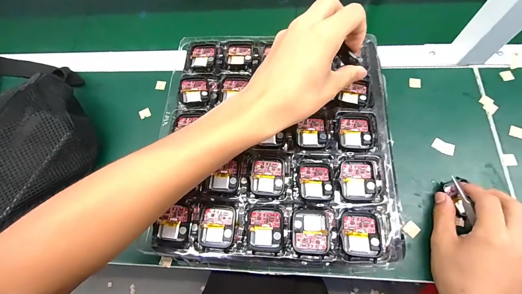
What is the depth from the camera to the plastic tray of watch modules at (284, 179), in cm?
30.3
